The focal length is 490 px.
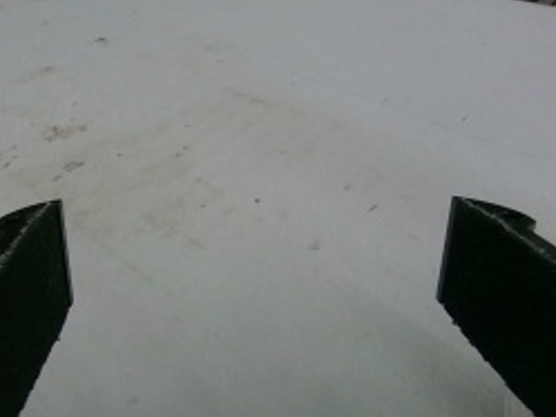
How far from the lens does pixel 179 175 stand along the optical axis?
20.3cm

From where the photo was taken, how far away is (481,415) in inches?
5.26

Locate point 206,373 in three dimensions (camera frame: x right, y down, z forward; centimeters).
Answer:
(-2.0, 4.6, 13.5)

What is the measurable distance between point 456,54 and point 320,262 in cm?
19.7

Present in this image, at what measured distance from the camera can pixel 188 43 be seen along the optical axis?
30.8 cm

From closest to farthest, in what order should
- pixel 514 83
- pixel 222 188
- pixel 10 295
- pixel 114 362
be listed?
pixel 10 295 < pixel 114 362 < pixel 222 188 < pixel 514 83

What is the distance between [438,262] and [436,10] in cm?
25.7

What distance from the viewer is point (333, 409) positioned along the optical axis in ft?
0.429

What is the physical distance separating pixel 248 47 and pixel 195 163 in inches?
5.06

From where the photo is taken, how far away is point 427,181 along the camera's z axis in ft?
0.685

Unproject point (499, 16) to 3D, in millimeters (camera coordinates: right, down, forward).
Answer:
(149, -132, 357)

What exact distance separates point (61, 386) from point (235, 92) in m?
0.177

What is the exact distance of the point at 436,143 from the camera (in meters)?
0.230

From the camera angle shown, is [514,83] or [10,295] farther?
[514,83]

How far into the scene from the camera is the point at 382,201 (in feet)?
0.647

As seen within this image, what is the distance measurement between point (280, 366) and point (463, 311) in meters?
0.058

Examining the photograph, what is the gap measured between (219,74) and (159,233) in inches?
5.22

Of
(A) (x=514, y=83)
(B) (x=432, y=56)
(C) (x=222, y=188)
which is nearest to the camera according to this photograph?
(C) (x=222, y=188)

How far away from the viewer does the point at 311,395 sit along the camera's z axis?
133mm

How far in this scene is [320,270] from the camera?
16.7 cm

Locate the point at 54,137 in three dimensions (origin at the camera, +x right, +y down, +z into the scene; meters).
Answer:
(-0.107, -0.034, 0.220)

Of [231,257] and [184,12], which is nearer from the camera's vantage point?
[231,257]

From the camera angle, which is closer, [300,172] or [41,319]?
[41,319]
